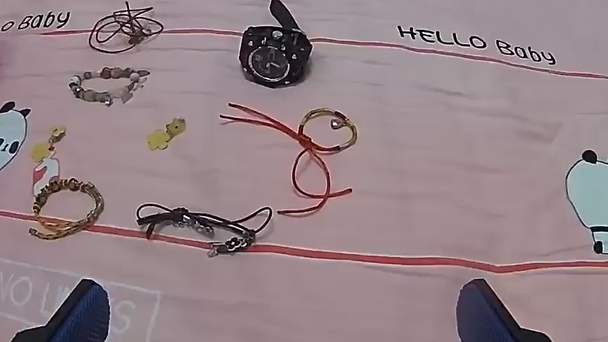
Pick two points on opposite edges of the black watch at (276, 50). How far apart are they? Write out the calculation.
Real span: about 6.8 cm
Edge pixels: (249, 27), (304, 73)
Span in the image = sqrt((304 - 249)^2 + (73 - 27)^2) = 72 px
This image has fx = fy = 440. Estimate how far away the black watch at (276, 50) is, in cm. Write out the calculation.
Depth = focal length * real span / span in the image = 440 * 6.8 / 72 = 41.6 cm
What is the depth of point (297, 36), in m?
0.399
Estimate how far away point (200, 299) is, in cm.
28.0
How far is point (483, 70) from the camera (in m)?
0.414
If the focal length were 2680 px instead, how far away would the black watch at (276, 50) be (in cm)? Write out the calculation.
Depth = focal length * real span / span in the image = 2680 * 6.8 / 72 = 253.1 cm
